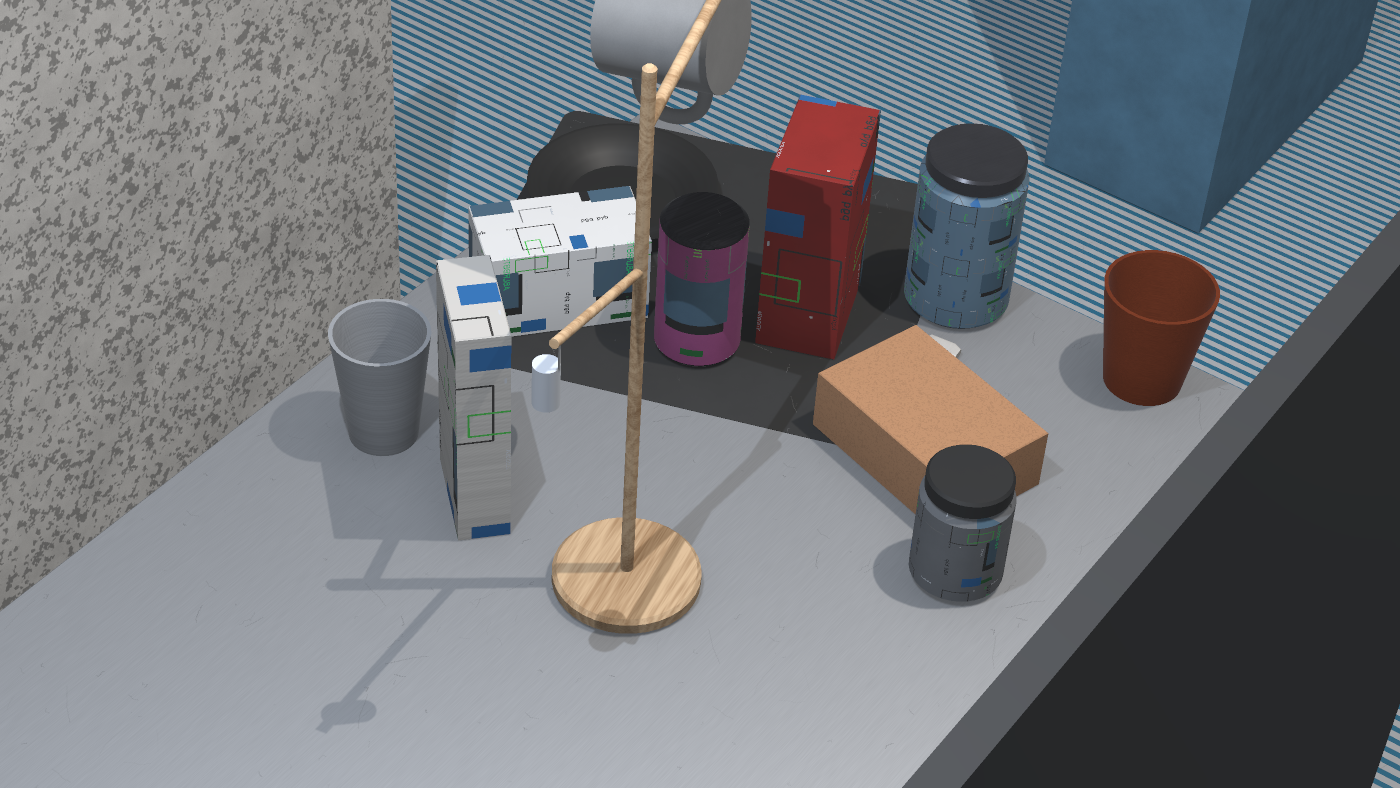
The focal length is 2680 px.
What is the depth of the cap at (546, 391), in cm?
166.3
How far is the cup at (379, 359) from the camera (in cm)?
192.4
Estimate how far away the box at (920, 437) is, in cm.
201.0
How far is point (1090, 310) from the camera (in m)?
3.18
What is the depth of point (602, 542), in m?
1.86
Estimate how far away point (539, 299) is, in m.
2.02
